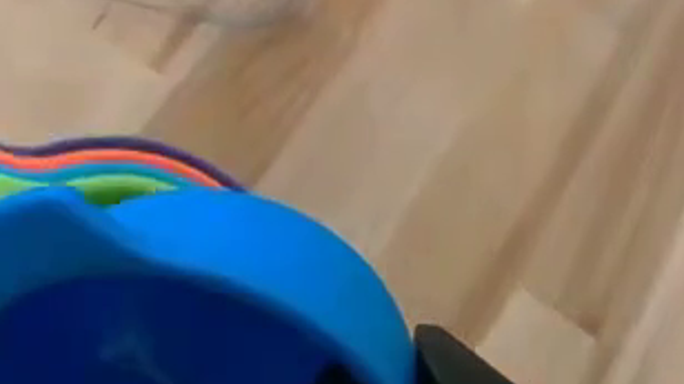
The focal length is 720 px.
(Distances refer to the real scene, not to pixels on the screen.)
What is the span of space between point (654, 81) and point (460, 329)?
0.12m

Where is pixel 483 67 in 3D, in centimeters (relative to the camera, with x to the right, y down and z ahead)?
(4.9, -4.3, 25.5)

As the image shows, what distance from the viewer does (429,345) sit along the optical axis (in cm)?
9.7

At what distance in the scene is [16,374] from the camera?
0.351ft

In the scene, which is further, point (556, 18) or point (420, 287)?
point (556, 18)

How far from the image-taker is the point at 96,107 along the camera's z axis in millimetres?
217

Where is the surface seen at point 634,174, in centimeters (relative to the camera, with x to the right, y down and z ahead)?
(10.5, -0.6, 26.0)

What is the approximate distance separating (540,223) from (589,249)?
0.02 metres

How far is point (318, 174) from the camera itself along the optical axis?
0.23 m

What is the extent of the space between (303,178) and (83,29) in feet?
0.26

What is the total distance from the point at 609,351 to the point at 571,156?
6.9cm

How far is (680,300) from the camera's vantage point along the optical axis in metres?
0.25

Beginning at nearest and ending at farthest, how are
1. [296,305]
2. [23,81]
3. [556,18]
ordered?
[296,305] < [23,81] < [556,18]

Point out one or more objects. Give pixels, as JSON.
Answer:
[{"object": "blue cup", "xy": [167, 347]}]

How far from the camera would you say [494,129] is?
25.0cm

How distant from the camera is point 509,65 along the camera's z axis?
25.7 cm

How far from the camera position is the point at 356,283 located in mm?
99

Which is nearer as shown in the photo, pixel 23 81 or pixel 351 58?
pixel 23 81
